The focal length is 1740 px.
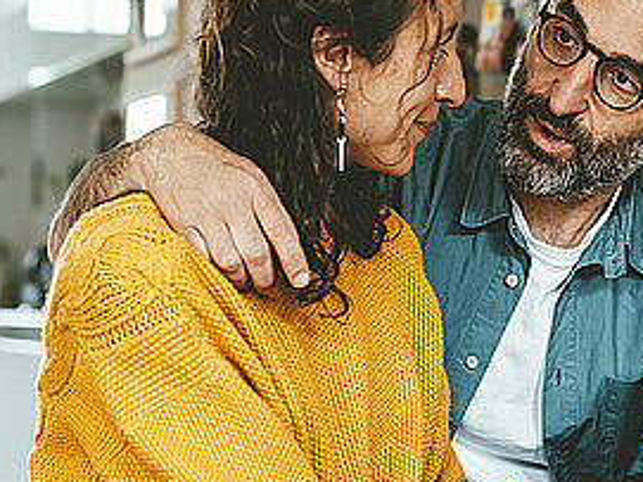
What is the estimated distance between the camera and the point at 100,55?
495cm

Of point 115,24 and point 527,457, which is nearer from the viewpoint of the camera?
point 527,457

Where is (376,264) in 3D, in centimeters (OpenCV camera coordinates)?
(5, 2, 169)

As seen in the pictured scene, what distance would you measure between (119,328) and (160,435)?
0.09m

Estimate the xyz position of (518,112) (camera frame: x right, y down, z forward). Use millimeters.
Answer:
(232, -151, 2042)

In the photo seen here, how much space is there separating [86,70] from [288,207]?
3888 millimetres

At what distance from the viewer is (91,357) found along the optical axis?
140cm

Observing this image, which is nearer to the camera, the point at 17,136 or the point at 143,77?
the point at 143,77

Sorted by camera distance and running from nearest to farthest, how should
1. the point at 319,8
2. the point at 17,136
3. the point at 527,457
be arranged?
the point at 319,8 < the point at 527,457 < the point at 17,136

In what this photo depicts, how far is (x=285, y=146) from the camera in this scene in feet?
5.17

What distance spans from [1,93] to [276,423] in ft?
15.3

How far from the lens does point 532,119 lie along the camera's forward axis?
202 cm

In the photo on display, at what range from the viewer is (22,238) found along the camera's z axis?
6.09 metres

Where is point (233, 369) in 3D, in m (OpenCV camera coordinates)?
(-0.07, 0.10, 1.42)

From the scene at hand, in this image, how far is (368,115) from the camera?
1.60 m

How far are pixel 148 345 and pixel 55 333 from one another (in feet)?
0.35

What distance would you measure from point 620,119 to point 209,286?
714mm

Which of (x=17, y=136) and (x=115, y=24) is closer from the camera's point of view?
(x=115, y=24)

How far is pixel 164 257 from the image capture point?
1433 millimetres

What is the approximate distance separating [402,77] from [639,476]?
0.70 metres

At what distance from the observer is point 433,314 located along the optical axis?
5.61 ft

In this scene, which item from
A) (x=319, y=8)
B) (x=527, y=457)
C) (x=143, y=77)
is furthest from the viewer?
(x=143, y=77)

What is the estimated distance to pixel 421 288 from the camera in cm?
172
